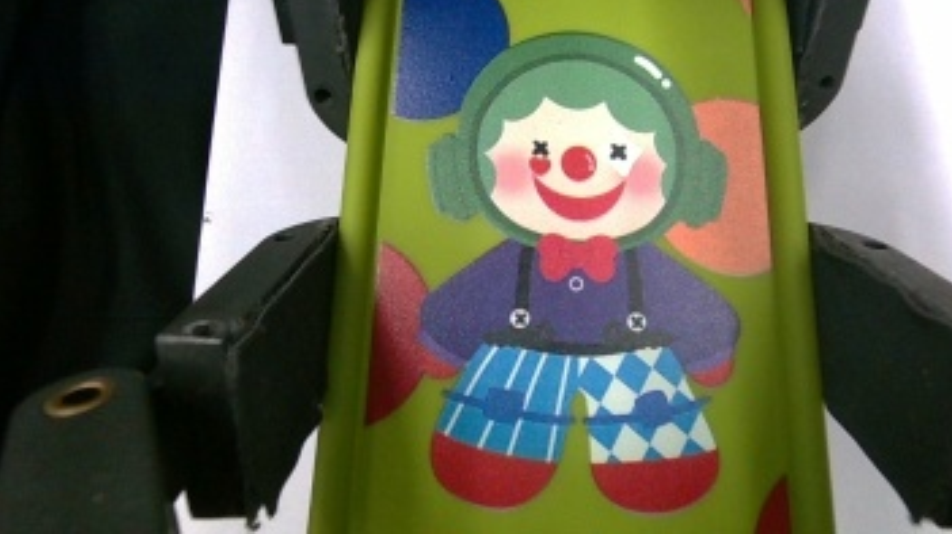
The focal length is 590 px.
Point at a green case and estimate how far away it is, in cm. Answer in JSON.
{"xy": [576, 386], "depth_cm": 7.4}
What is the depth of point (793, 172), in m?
0.082
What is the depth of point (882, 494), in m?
0.154
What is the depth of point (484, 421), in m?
0.073
